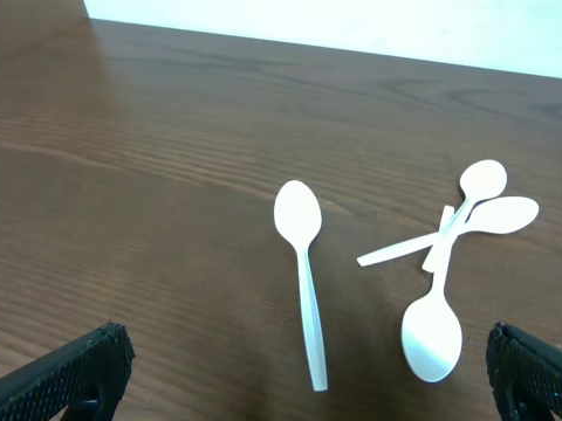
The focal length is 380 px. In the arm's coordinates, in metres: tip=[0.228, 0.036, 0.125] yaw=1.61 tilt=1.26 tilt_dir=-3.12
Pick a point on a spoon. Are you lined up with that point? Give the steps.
Spoon: at (297, 218)
Spot straight below the gripper: below the image
Error right in the image ≈ 0.001 m
Error up in the image ≈ 0.170 m
Image right, in the arm's axes = (cos(yaw), sin(yaw)) = (cos(1.61), sin(1.61)) = (-0.039, 0.999)
Image up, in the arm's axes = (-sin(yaw), cos(yaw)) = (-0.999, -0.039)
Move = error right × image right + error up × image up = 0.001 × (-0.039, 0.999) + 0.170 × (-0.999, -0.039) = (-0.170, -0.006) m
Goal = tip + move = (0.228, 0.036) + (-0.170, -0.006) = (0.058, 0.030) m
Distance to move = √((-0.170)² + (-0.006)²) = 0.170 m
Lined up (within 0.02 m)? 0.170 ≥ 0.02, so no
